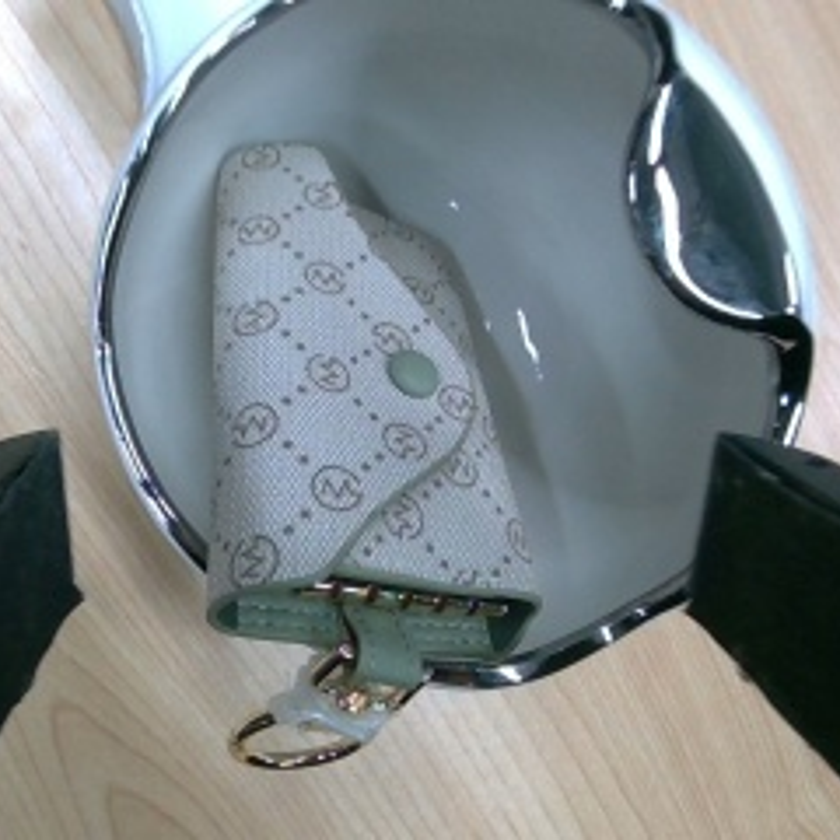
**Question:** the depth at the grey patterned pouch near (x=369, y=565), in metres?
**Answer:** ~0.123 metres

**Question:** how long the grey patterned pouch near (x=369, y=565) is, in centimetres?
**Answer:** ~11.2 centimetres

